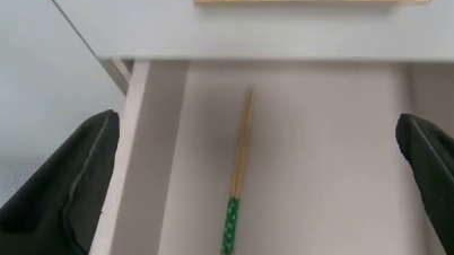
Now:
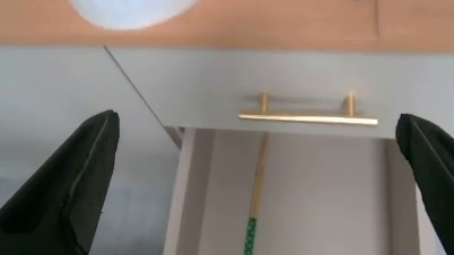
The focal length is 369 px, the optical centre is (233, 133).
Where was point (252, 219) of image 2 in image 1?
[233, 199]
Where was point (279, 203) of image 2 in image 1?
[270, 178]
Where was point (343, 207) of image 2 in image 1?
[357, 180]
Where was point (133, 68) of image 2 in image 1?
out of view
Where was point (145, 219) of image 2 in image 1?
hidden
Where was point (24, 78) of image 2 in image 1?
out of view
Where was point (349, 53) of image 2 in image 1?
out of view
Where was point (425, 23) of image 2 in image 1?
out of view
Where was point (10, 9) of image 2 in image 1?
out of view
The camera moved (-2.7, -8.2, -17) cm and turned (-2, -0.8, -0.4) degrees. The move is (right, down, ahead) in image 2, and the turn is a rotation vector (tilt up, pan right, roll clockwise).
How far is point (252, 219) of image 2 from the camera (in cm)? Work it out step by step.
Same point in image 1: (233, 199)
Lens distortion: small
With the camera's turn undone = (233, 199) rotated by (2, 0.8, 0.4) degrees = (238, 186)
Parallax in y = 186 - 219 = -33 px
Pixels from centre = 186 - 133 = 53 px
Depth = (focal length * move down - pixels from centre * move ahead) / parallax = (369 * (-8.2) - 53 * (-17)) / (-33) = (-3025.8 - (-901)) / (-33) = -2124.8 / (-33) = 64.4 cm
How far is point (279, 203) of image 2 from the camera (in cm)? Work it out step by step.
Same point in image 1: (270, 178)
Lens distortion: small
With the camera's turn undone = (270, 178) rotated by (2, 0.8, 0.4) degrees = (275, 165)
Parallax in y = 165 - 203 = -38 px
Pixels from centre = 165 - 133 = 32 px
Depth = (focal length * move down - pixels from centre * move ahead) / parallax = (369 * (-8.2) - 32 * (-17)) / (-38) = (-3025.8 - (-544)) / (-38) = -2481.8 / (-38) = 65.3 cm
